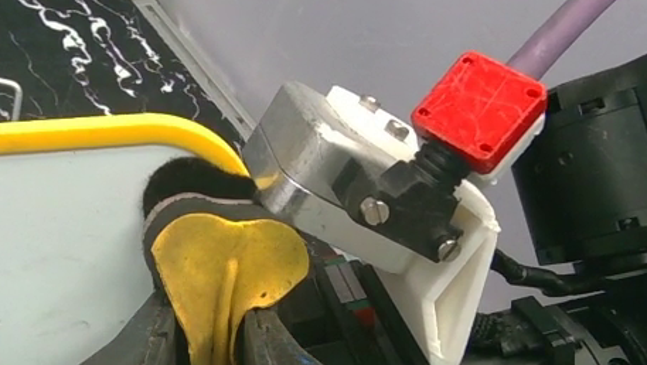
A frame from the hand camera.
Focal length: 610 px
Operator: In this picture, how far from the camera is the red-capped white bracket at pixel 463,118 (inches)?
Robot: About 5.1 in from the camera.
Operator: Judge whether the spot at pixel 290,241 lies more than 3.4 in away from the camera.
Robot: Yes.
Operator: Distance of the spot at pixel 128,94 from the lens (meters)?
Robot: About 0.591 m.
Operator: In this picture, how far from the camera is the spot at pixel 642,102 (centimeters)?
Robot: That's 18.6 cm.
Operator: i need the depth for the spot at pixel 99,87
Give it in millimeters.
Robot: That's 579 mm.
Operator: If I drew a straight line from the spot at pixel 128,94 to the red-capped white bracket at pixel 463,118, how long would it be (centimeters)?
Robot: roughly 51.6 cm
